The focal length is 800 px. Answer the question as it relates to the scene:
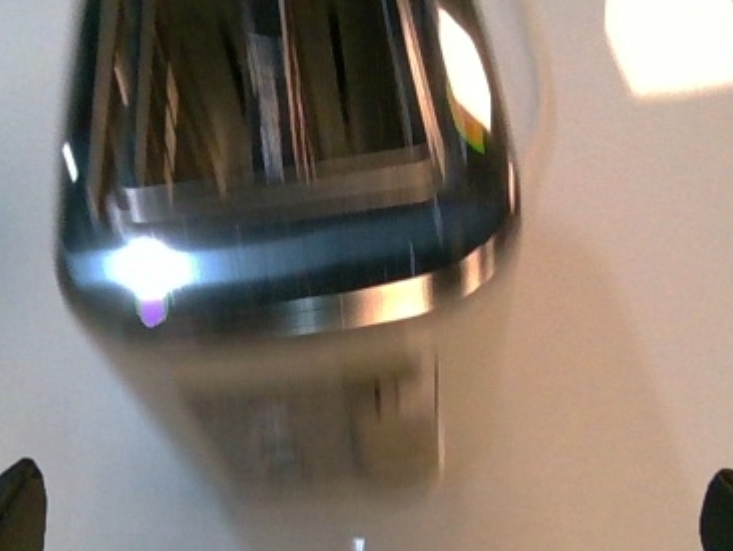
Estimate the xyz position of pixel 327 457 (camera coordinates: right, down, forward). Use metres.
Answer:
(-0.017, 0.078, 0.336)

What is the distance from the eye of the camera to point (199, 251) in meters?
0.236

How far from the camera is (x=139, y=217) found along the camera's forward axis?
0.247m

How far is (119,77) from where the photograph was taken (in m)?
0.289

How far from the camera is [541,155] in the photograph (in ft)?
1.662

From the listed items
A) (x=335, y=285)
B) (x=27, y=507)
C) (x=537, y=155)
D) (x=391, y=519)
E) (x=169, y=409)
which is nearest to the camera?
(x=27, y=507)

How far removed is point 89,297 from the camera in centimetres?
23.9

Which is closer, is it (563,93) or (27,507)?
(27,507)

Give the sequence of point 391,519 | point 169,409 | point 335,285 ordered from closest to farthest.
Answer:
point 335,285 < point 169,409 < point 391,519

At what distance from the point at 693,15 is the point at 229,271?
0.467 metres

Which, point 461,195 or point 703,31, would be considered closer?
point 461,195

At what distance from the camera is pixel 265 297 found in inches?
9.07

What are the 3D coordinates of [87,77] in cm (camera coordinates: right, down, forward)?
(-10.3, -7.3, 29.1)

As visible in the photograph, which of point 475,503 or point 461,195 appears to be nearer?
point 461,195

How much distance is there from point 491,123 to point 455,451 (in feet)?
0.612

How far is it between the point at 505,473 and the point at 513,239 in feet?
0.582

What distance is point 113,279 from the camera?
9.30 inches

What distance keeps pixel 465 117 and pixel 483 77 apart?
0.085 feet

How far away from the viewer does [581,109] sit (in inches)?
20.77

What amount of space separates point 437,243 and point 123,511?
242mm

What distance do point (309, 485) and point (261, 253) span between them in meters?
0.179

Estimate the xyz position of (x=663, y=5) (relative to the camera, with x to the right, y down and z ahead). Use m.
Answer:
(0.207, -0.189, 0.581)

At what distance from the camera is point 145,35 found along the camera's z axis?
30.5cm
